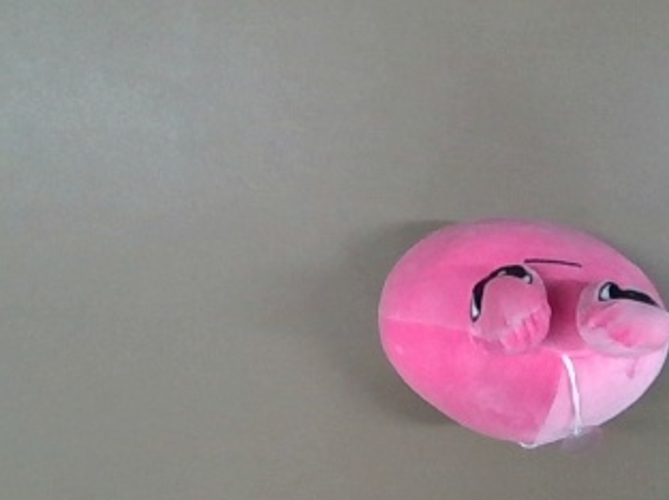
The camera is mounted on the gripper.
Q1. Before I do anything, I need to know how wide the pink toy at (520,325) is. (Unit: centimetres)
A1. about 18.0 cm

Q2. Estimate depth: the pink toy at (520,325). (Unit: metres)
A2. about 0.436 m

